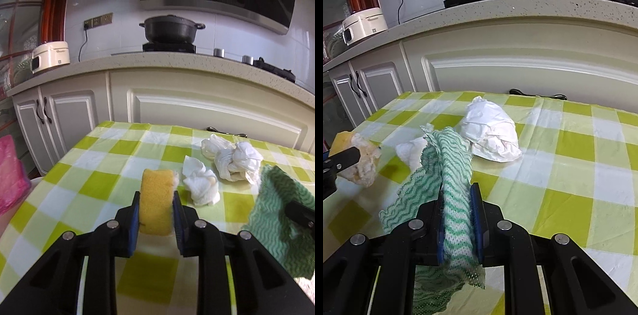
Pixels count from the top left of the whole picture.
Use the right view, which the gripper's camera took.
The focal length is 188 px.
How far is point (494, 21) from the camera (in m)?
0.309
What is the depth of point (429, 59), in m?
0.471
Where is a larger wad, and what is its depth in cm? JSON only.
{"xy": [491, 131], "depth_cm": 19.3}
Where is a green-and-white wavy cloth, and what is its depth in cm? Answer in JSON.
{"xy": [453, 173], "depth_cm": 10.4}
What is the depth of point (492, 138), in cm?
19.7
